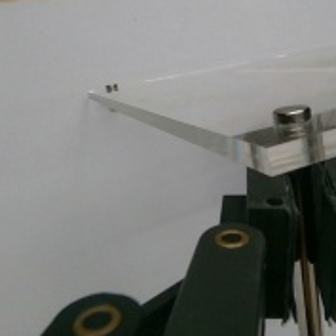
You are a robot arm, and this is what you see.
What's the length of the vector from the thin metal post near (310, 301) to the surface at (179, 59)?
26.6 cm
quick q: the surface at (114, 27) farther from cam than the thin metal post near (310, 301)?
yes
distance from camera to the surface at (74, 156)?
25.4 cm
Is the surface at (135, 200) more remote from the camera than the surface at (202, 285)?
yes
Out of the surface at (59, 187) and the surface at (204, 73), which is closer in?
the surface at (59, 187)
